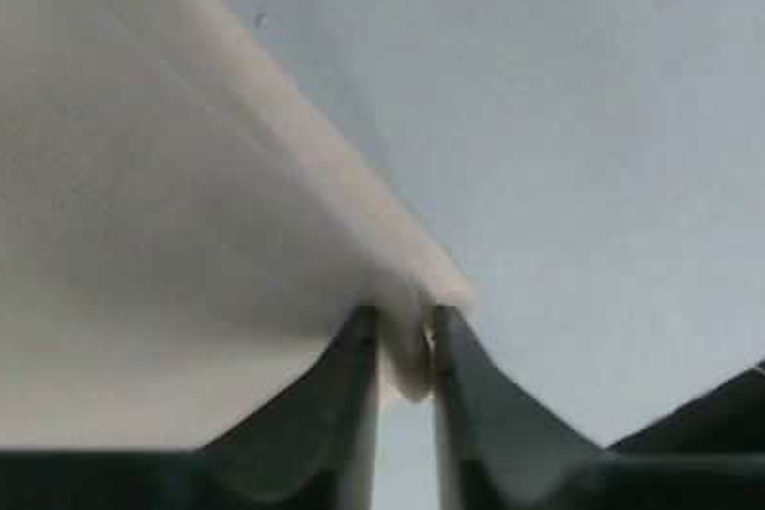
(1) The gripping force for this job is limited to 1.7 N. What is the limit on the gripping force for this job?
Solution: The gripping force is limited to 1.7 N.
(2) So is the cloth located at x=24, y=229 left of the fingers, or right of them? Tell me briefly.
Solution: Hmm, left.
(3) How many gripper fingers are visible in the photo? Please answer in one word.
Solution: Two
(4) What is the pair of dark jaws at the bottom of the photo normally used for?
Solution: The jaws are normally used for grasping and holding objects.
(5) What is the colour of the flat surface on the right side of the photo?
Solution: The surface is a pale bluish grey.
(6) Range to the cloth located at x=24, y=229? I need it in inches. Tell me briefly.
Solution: Depth: 5.2 in.
